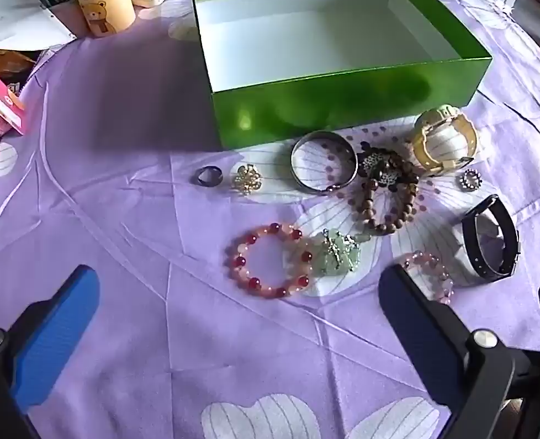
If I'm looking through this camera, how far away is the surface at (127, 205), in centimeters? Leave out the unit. 27.1
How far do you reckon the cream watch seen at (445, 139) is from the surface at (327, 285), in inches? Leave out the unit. 7.5
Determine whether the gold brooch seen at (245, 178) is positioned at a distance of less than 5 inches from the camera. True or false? false
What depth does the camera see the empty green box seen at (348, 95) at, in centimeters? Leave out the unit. 26.0
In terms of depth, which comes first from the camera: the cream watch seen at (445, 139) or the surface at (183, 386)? surface at (183, 386)
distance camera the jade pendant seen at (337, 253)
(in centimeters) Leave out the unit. 24.9
